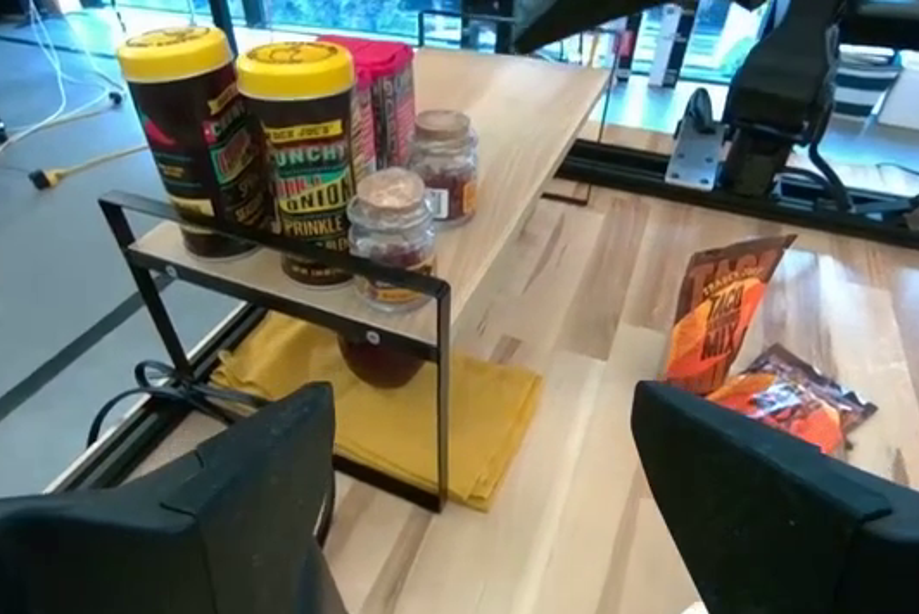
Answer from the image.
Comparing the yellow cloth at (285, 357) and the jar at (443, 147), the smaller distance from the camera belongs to the jar.
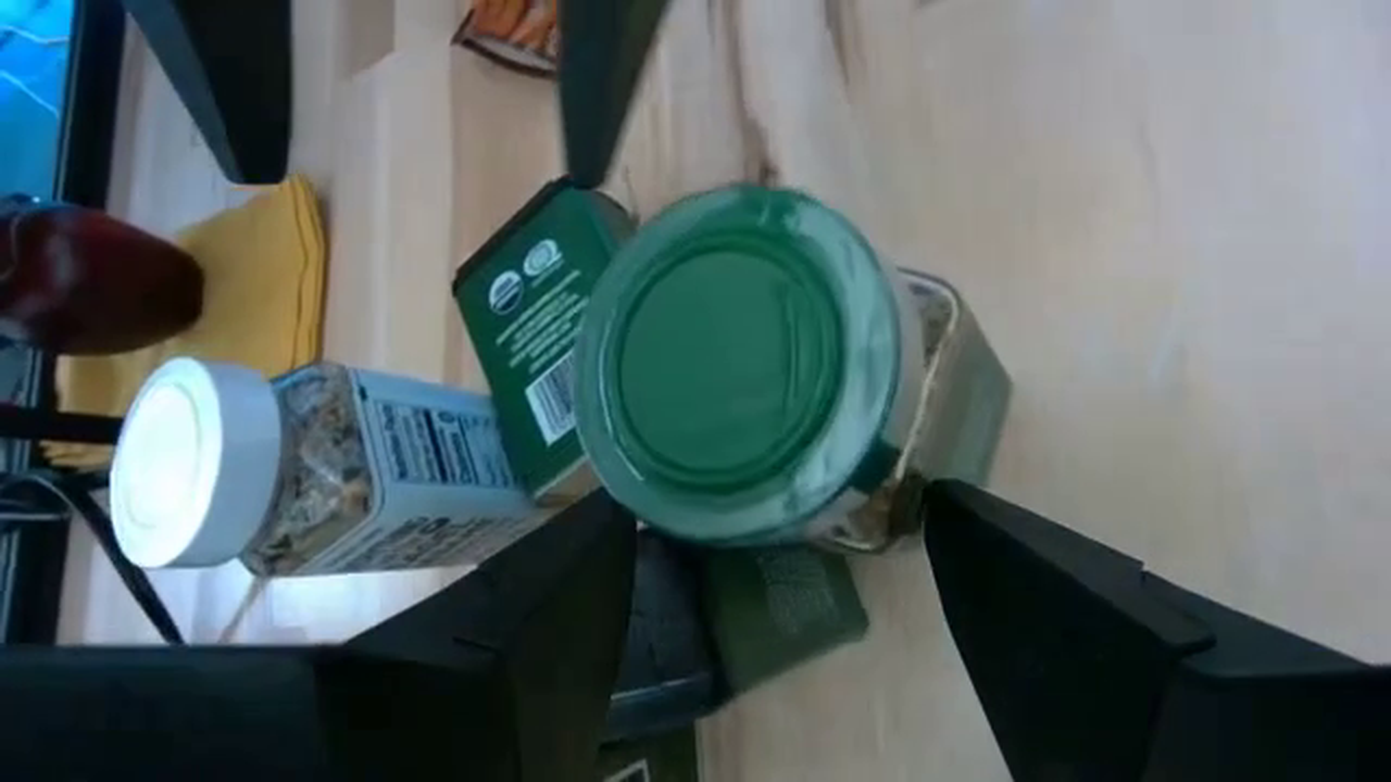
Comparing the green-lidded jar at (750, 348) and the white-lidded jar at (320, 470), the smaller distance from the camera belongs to the green-lidded jar.
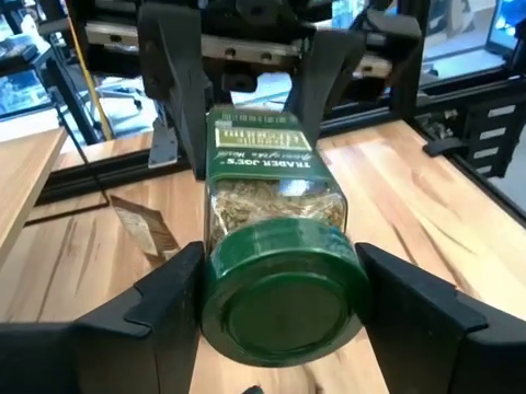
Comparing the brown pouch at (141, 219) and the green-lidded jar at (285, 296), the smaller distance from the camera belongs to the green-lidded jar.
